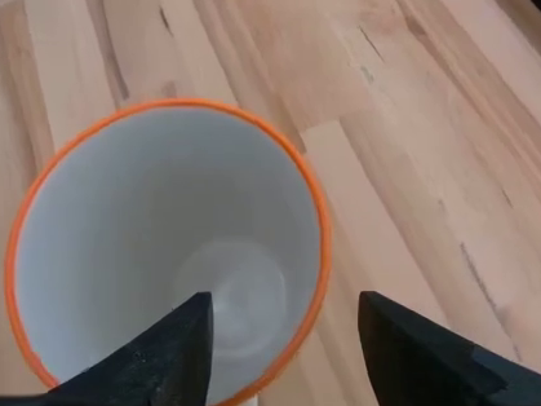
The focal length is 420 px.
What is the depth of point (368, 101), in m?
0.235
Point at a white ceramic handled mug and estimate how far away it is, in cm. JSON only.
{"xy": [172, 211], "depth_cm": 14.4}
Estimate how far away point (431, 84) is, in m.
0.233
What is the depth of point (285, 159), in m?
0.114
